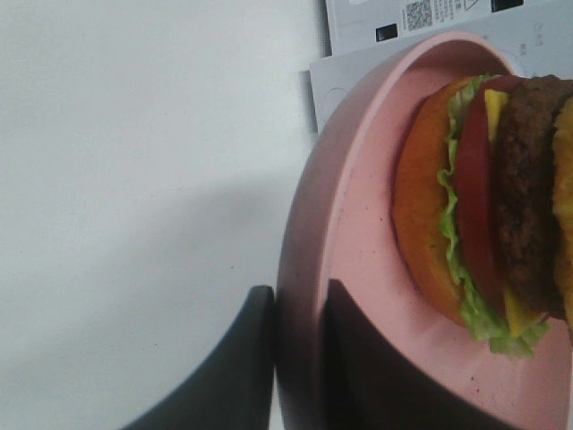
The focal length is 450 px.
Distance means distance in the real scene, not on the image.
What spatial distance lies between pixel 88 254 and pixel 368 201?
0.217 meters

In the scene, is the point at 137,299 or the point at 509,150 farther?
the point at 137,299

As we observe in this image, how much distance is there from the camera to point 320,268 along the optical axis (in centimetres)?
9.9

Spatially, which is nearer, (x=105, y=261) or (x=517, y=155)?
(x=517, y=155)

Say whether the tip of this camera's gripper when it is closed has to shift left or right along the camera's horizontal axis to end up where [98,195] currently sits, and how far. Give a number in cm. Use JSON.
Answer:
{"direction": "left", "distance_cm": 12.5}

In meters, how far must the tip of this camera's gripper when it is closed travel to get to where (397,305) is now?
0.061

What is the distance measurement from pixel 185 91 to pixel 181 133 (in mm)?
33

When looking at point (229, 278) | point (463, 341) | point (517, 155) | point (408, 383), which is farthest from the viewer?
point (229, 278)

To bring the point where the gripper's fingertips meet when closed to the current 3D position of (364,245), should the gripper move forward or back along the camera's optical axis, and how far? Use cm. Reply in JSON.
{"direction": "forward", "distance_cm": 3.4}

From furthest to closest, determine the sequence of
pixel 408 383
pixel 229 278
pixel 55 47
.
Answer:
1. pixel 229 278
2. pixel 55 47
3. pixel 408 383

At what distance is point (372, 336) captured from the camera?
0.088m

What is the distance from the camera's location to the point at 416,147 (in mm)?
159

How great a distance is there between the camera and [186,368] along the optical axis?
0.360m

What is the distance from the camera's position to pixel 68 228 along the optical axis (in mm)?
288

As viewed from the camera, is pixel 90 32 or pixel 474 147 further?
pixel 90 32

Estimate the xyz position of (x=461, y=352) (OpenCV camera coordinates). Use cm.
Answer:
(7.1, 6.2, 18.4)

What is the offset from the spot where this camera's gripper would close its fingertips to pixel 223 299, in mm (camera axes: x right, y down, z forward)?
(-54, 54, 259)

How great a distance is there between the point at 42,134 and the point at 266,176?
0.186 meters

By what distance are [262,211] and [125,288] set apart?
13.7cm

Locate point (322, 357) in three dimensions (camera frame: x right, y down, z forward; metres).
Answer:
(0.008, 0.034, 0.098)

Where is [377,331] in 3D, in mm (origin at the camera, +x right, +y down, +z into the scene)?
(18, 27, 91)

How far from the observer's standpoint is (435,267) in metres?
0.153

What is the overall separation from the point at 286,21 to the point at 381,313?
332 millimetres

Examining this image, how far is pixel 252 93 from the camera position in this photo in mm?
397

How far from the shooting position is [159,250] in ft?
1.096

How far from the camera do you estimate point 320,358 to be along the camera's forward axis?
0.320 feet

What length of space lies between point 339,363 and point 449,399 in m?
0.022
